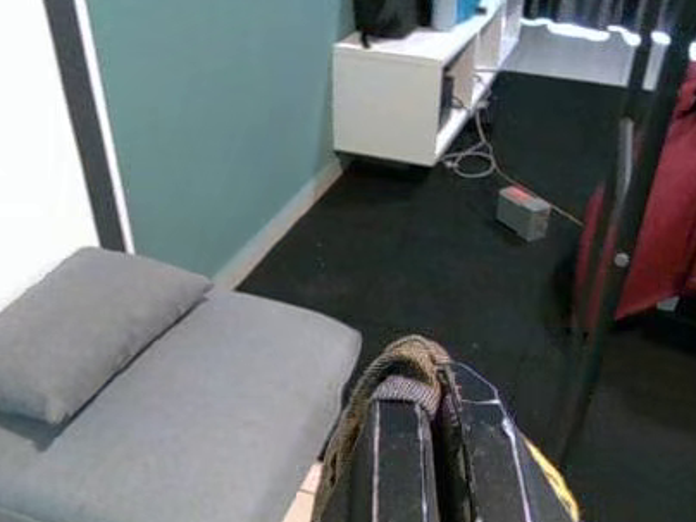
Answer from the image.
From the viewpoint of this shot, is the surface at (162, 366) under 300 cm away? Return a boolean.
true
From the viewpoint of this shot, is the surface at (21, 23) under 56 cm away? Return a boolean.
false
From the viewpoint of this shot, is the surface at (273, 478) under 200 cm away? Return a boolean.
true
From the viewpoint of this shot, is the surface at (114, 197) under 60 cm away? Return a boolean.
false
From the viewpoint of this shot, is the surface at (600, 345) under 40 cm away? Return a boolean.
false
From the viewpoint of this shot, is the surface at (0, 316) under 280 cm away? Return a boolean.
true
